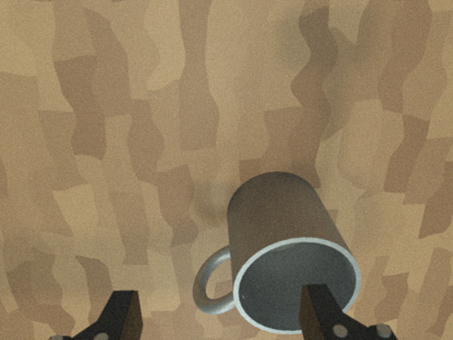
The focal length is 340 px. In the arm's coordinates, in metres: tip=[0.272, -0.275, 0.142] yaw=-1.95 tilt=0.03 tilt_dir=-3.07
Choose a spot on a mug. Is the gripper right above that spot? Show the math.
Mug: pixel (283, 268)
Spot straight below the gripper: (215, 171)
Error right in the picture ~ 0.052 m
Error up in the picture ~ -0.075 m
Picture right, in the arm's axes = (cos(yaw), sin(yaw)) = (cos(-1.95), sin(-1.95)) = (-0.370, -0.929)
Picture up, in the arm's axes = (-sin(yaw), cos(yaw)) = (0.929, -0.370)
Move = error right * picture right + error up * picture up = 0.052 * (-0.370, -0.929) + (-0.075) * (0.929, -0.370) = (-0.089, -0.021) m
New position = tip + move = (0.272, -0.275) + (-0.089, -0.021) = (0.183, -0.296) m
Length of the move = sqrt((-0.089)**2 + (-0.021)**2) = 0.091 m
Lined up (within 0.02 m)? 0.091 >= 0.02, so no
